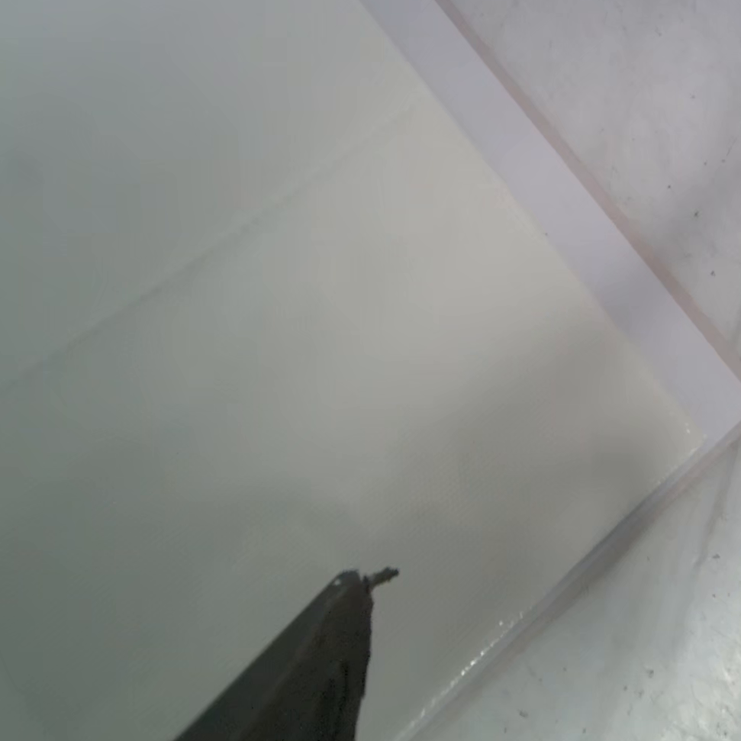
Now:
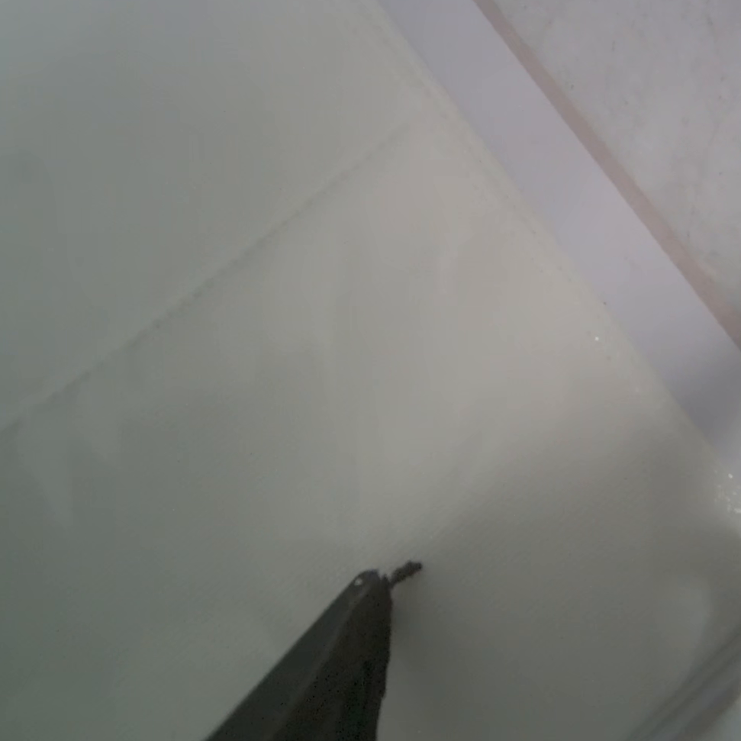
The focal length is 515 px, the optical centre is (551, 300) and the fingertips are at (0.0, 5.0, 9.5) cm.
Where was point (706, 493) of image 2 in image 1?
[626, 375]
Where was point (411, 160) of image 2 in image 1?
[398, 133]
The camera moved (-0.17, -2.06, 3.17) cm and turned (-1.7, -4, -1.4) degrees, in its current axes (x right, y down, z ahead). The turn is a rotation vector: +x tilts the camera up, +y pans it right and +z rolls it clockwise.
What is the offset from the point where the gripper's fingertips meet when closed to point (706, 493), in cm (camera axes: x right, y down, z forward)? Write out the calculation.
Match in image 1: (626, 375)
Lens distortion: small
With the camera's turn undone = (626, 375) rotated by (1.7, 4, 1.4) degrees = (661, 363)
Parallax in y = 363 - 493 = -130 px
Pixels from centre = 363 - 300 = 63 px
Depth = (focal length · move down - pixels from centre · move ahead) / parallax = (515 · (-2.06) - 63 · 3.17) / (-130) = (-1060.9 - 199.71) / (-130) = -1260.61 / (-130) = 9.7 cm
Right of the camera ≈ 2.9 cm
Down from the camera ≈ 3.4 cm
Offset = (right, down, depth) - fingertips = (2.9, 3.4, 9.7) - (0.0, 5.0, 9.5) = (2.9, -1.6, 0.2) cm
Between the fingers? maybe
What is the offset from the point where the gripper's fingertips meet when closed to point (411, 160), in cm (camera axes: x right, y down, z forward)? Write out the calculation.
Match in image 1: (398, 133)
Lens distortion: small, but non-square pixels can throw off triangulation
Estimated depth ≈ 10.6 cm
Right of the camera ≈ -2.9 cm
Down from the camera ≈ -2.7 cm
Offset = (right, down, depth) - fingertips = (-2.9, -2.7, 10.6) - (0.0, 5.0, 9.5) = (-2.9, -7.7, 1.1) cm
Between the fingers? no
